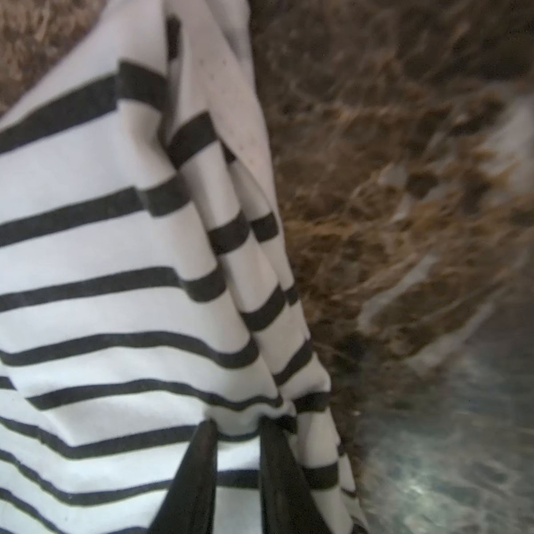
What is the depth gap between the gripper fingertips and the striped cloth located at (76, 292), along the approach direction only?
7mm.
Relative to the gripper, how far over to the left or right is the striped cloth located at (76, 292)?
Left by 44mm.
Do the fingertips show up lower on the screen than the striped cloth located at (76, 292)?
Yes.
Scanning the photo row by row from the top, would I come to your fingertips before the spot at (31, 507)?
Yes.
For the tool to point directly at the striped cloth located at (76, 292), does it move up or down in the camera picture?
Up.
